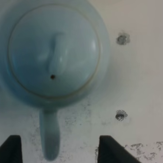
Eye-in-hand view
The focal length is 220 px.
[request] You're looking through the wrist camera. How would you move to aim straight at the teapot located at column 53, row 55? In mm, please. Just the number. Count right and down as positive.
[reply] -4, -50
